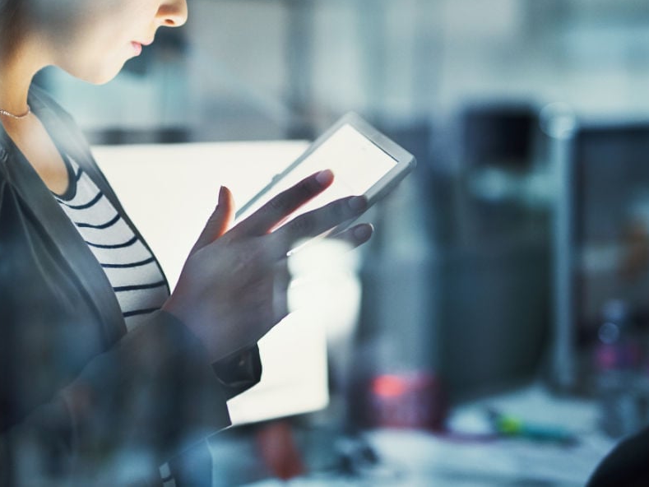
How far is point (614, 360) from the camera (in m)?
1.886
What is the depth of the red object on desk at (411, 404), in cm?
159.6
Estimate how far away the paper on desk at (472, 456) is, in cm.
144.9
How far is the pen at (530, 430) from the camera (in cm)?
157.9
